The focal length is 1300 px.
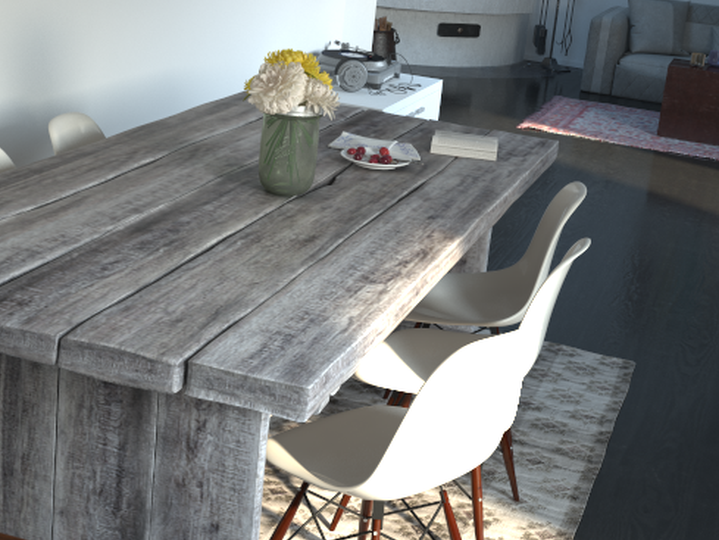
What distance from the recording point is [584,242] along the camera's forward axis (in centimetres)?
313

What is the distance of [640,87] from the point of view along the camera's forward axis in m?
10.1

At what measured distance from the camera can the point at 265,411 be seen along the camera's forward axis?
2218 millimetres

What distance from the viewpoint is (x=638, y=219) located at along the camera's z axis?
21.5 feet

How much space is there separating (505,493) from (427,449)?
1.12 m

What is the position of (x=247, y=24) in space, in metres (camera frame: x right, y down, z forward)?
(-0.50, -1.10, 5.84)

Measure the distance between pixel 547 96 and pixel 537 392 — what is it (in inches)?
231

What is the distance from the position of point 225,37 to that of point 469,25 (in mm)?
5394

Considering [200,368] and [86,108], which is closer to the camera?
[200,368]

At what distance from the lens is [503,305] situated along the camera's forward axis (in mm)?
3811

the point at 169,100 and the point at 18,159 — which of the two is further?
the point at 169,100

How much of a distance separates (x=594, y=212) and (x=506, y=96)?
3.19 meters

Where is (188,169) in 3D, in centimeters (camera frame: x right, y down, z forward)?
(-45, -26, 346)

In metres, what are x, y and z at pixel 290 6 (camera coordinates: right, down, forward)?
(-0.34, -1.28, 6.29)

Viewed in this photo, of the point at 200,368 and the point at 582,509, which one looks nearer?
the point at 200,368

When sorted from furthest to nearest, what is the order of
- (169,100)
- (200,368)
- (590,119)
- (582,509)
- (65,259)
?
(590,119)
(169,100)
(582,509)
(65,259)
(200,368)

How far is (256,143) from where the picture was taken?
3.83 metres

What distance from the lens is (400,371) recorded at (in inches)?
129

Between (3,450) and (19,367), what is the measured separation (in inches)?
7.4

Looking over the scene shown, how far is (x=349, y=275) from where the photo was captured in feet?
9.03

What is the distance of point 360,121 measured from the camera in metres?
4.30

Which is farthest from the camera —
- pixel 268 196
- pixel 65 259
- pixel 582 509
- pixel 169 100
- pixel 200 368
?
pixel 169 100

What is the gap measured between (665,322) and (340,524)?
2.19m
